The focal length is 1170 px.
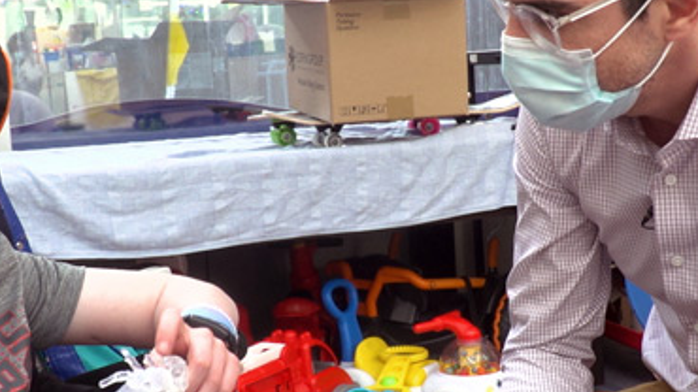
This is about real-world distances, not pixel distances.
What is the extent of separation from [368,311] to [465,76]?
743 millimetres

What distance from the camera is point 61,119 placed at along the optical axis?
12.2 ft

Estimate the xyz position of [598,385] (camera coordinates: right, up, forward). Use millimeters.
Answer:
(695, -528, 3247)

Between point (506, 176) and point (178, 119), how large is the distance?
1.24 metres

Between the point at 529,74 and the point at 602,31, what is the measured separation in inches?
3.8

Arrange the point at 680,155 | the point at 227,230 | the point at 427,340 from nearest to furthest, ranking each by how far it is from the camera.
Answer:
the point at 680,155
the point at 227,230
the point at 427,340

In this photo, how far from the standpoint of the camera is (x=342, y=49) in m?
2.91

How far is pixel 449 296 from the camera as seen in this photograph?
3.46 metres

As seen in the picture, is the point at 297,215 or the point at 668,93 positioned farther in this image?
the point at 297,215

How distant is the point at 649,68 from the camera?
51.9 inches

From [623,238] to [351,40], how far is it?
160 cm

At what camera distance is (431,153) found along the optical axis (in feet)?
9.93

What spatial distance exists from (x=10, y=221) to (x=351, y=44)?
1419mm

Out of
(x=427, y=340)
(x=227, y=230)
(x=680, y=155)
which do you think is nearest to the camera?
(x=680, y=155)

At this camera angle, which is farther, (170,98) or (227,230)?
(170,98)

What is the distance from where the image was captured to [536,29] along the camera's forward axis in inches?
53.0

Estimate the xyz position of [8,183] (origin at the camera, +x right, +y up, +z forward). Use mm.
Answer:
(-783, 28, 2671)

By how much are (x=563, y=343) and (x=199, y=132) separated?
2.58 meters

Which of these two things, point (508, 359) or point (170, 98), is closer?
point (508, 359)

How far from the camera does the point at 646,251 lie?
1389 millimetres

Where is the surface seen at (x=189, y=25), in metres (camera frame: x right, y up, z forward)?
(-0.53, 0.57, 3.92)

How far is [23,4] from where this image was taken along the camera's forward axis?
144 inches

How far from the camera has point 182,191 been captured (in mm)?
2780
